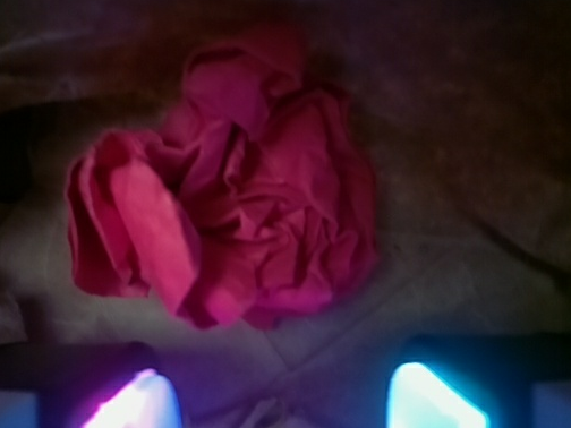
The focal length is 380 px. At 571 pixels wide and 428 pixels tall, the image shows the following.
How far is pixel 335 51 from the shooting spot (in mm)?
75

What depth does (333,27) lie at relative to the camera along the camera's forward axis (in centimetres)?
7.1

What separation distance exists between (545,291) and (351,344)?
5.1cm

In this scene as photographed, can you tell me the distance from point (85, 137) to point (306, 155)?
0.058 meters

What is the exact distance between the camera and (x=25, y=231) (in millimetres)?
87

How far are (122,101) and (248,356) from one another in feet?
0.223

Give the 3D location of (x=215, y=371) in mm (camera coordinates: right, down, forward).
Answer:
(-15, 35, 80)

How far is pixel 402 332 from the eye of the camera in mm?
85

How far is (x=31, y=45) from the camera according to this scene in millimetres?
55

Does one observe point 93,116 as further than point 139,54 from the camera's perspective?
Yes

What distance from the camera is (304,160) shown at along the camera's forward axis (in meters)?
0.072

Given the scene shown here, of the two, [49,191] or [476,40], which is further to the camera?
[49,191]

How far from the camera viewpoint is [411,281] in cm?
8.9

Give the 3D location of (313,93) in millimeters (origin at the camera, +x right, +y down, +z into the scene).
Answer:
(5, -24, 74)

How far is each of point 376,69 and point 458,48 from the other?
15 mm

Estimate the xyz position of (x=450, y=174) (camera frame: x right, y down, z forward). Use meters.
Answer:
(0.039, -0.009, 0.090)

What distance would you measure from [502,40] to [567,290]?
0.207ft

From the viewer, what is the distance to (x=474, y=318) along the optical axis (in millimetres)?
87

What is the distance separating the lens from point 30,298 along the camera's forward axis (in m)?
0.080

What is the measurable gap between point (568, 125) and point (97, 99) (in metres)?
0.104
